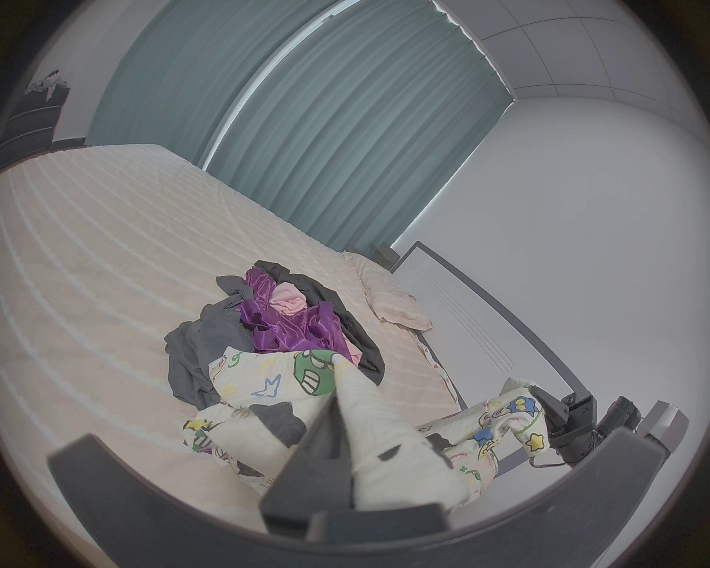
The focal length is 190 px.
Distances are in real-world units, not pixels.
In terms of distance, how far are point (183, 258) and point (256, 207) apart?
76.3 centimetres

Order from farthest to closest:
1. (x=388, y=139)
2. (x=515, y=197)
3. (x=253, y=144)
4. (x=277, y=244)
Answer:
(x=388, y=139)
(x=253, y=144)
(x=515, y=197)
(x=277, y=244)

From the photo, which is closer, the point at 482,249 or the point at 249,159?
the point at 482,249

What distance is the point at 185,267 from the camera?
1.196 ft

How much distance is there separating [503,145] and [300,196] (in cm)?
179.9

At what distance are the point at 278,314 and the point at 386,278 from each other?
0.997 metres

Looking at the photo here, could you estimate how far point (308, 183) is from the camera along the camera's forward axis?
55.11 inches

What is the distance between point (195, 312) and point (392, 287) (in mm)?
1064

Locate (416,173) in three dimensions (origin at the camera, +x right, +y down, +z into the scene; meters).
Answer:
(0.561, -0.974, 1.509)

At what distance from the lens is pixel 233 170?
1.197 m

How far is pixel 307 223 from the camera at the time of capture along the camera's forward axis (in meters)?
1.574

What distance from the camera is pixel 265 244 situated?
0.737 meters

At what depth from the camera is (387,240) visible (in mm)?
1835

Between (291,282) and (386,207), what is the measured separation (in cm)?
140.0

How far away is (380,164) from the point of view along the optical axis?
1.423 metres

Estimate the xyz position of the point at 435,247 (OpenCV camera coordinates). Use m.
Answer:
(0.611, -0.268, 1.347)

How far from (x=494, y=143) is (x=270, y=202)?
2.040 m

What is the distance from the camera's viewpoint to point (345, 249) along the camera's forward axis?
1784mm

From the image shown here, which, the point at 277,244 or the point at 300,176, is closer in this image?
the point at 277,244

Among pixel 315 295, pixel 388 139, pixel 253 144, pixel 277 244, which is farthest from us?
pixel 388 139

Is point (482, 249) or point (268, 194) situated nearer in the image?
point (482, 249)

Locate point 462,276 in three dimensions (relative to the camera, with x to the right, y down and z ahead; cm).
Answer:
(64.6, -3.8, 104.1)

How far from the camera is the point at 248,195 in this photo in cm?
133.3
